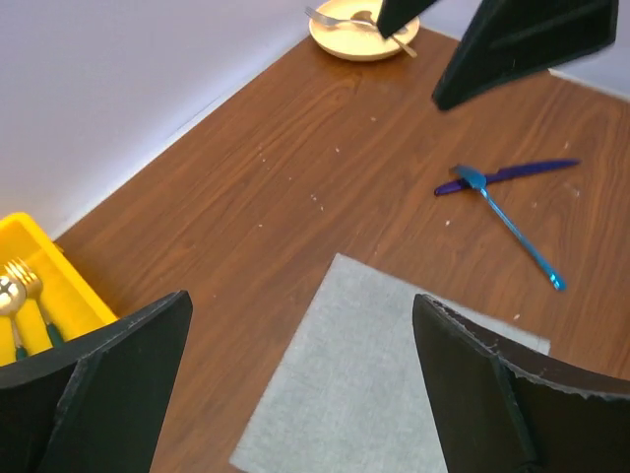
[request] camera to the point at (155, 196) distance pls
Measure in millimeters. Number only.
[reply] 545
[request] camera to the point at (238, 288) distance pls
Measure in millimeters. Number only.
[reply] 466
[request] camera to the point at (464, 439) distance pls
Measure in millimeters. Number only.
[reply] 97
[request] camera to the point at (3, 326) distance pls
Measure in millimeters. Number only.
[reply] 445
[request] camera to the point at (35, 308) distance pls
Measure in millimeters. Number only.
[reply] 456
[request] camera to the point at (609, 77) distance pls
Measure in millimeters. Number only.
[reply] 627
